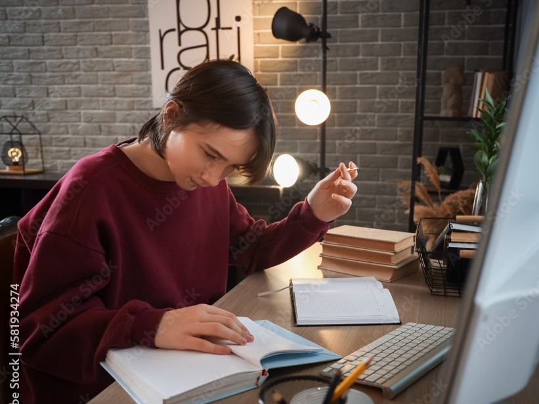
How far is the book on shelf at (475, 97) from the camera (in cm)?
220.3
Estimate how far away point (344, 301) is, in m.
1.035
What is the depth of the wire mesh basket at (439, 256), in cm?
114.5
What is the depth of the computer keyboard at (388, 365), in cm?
77.7
